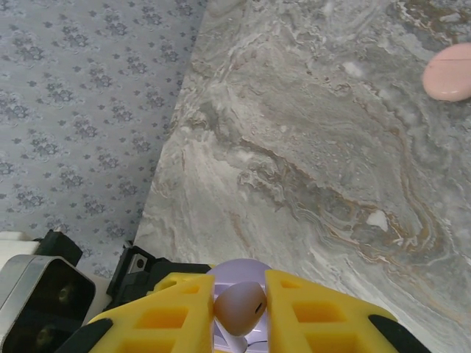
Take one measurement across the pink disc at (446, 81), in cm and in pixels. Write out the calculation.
Physical size ~ 4.7 cm
Edges: (446, 48), (446, 101)
Size in the image = 101 - 48 = 53 px
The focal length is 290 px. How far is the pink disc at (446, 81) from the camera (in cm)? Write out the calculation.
Depth = focal length * physical size / size in the image = 290 * 4.7 / 53 = 25.7 cm
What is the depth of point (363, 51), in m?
0.332
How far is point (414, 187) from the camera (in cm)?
26.5
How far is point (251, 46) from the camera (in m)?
0.498
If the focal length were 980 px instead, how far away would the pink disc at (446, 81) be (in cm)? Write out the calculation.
Depth = focal length * physical size / size in the image = 980 * 4.7 / 53 = 86.9 cm
